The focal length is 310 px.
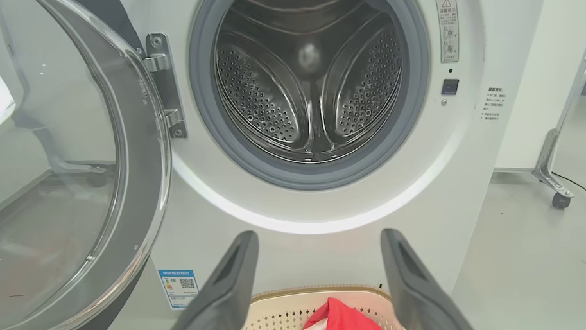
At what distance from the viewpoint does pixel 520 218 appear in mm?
1055

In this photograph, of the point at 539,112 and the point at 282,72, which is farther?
the point at 539,112

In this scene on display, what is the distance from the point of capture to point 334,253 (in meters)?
0.54

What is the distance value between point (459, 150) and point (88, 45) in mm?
451

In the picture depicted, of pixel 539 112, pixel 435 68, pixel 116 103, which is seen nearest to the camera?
pixel 116 103

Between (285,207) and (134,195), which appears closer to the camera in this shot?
(134,195)

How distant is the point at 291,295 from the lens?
19.56 inches

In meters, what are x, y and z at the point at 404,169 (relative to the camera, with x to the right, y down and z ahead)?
(0.172, 0.007, 0.474)

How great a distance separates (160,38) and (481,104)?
42.7 centimetres

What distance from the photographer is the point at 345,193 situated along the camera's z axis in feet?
1.64

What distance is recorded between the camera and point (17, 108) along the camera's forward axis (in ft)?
0.78

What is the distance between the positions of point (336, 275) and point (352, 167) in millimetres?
222

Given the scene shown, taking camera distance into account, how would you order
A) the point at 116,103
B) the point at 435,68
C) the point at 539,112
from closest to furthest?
the point at 116,103
the point at 435,68
the point at 539,112

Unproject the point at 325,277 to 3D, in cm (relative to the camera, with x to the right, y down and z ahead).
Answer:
(6.1, 21.2, 56.8)

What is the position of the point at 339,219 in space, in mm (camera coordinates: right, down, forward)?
(78, 90, 506)

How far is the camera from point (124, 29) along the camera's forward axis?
34.6 cm

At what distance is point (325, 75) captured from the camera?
0.50m

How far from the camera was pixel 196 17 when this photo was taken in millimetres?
408

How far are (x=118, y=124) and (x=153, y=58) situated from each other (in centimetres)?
12.2

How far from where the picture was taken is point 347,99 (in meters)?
0.50

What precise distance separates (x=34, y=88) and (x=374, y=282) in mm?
556

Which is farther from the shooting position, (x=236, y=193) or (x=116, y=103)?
(x=236, y=193)

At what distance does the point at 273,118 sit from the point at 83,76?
273mm
